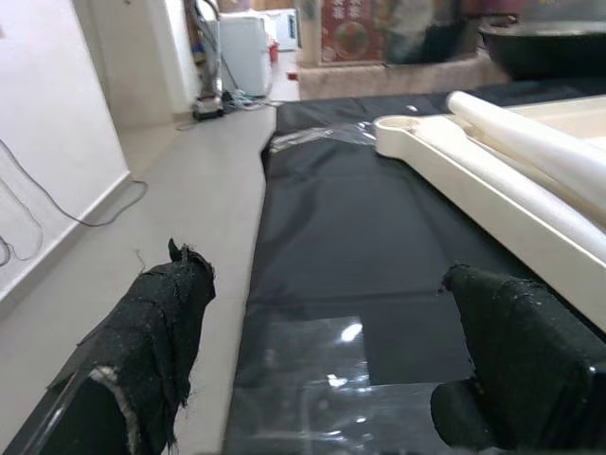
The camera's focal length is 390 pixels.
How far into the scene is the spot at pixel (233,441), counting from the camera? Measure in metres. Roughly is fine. About 0.19 m from the camera.
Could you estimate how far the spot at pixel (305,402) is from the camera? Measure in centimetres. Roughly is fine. Its depth is about 20 cm.
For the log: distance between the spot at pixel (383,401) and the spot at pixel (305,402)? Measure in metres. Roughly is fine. Roughly 0.04 m.
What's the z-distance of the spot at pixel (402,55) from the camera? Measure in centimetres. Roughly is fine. It's roughly 96 cm from the lens.
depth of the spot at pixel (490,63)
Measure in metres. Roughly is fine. Around 0.89 m.
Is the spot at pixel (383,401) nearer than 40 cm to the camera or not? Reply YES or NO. YES
